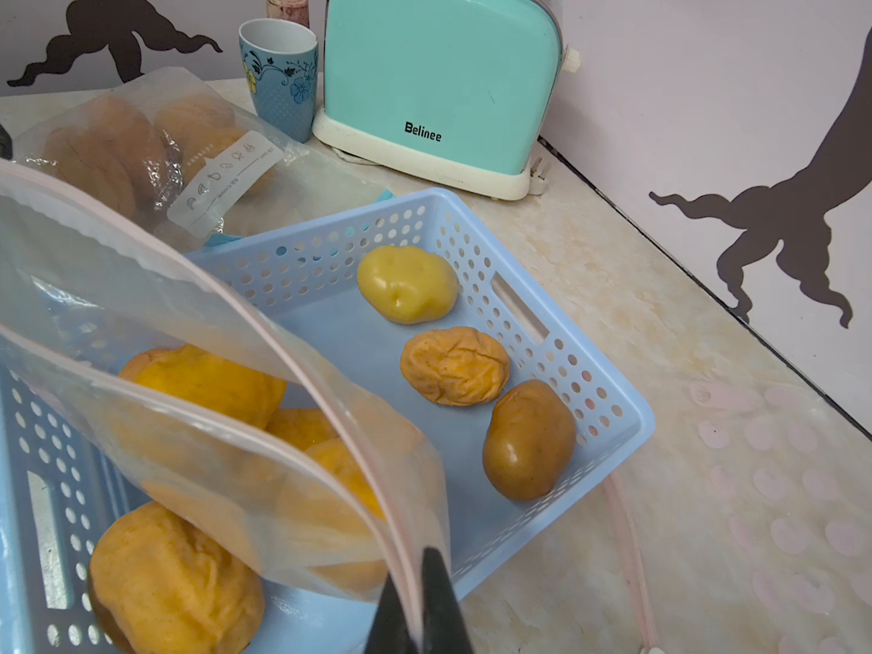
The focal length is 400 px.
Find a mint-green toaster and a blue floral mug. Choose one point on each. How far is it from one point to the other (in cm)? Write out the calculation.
Mint-green toaster: at (438, 71), depth ≈ 41.2 cm
Blue floral mug: at (286, 111), depth ≈ 45.7 cm
Offset in the image plane ≈ 17.1 cm
Depth offset = 45.7 - 41.2 = 4.5 cm
Straight-line distance = √(offset in the image plane² + depth offset²) = √(17.1² + 4.5²) = 17.7 cm
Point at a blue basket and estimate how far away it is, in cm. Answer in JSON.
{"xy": [55, 493], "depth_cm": 21.1}
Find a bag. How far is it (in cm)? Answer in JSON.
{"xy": [183, 160], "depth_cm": 37.8}
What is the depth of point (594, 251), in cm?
49.3
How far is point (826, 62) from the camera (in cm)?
38.7
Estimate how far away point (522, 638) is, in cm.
25.8
